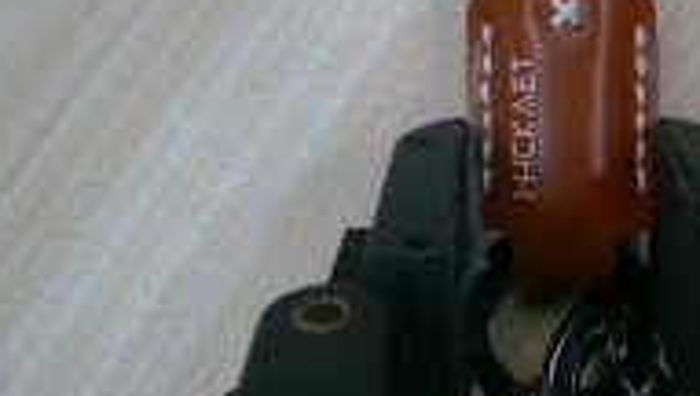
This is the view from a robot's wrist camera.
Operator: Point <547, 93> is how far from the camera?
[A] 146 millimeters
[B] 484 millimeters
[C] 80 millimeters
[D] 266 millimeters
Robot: [C]
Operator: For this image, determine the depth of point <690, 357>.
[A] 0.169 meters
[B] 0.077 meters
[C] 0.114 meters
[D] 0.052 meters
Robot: [B]
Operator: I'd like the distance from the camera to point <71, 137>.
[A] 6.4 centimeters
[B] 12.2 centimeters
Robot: [B]
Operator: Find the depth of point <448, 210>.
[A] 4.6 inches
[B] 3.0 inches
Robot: [B]
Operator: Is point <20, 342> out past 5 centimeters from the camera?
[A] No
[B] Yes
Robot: [B]
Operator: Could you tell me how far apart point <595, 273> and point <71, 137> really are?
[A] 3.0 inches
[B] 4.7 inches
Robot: [A]
